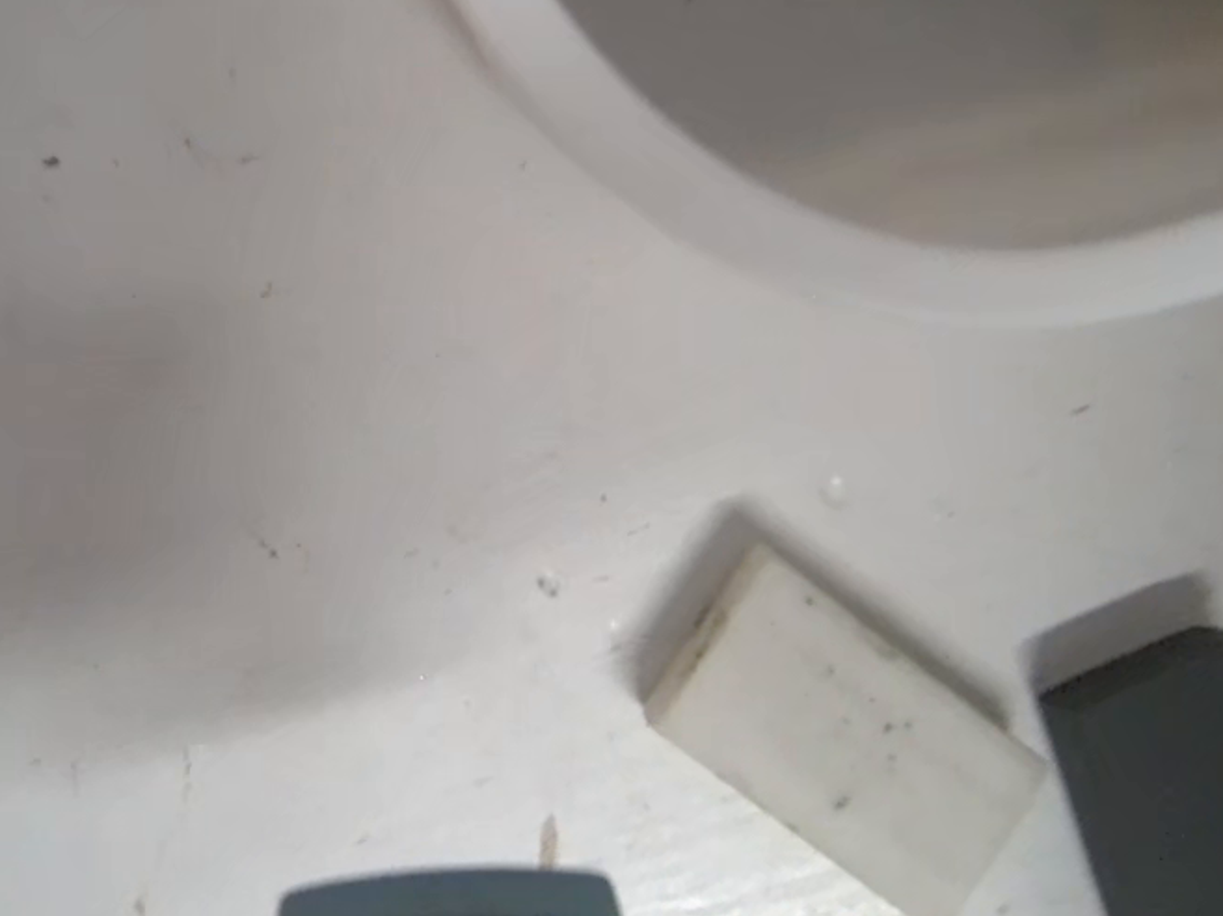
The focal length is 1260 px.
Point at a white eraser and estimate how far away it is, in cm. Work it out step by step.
Pixel: (808, 715)
Edge pixels: (695, 627), (997, 851)
Size in pixels = √((997 - 695)² + (851 - 627)²) = 376 px
Actual size ≈ 4.6 cm
Depth = focal length · actual size / size in pixels = 1260 · 4.6 / 376 = 15.4 cm
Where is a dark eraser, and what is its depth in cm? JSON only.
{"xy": [1169, 754], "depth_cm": 15.5}
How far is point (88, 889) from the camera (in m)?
0.155
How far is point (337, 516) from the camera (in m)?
0.155
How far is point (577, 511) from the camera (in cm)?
15.7
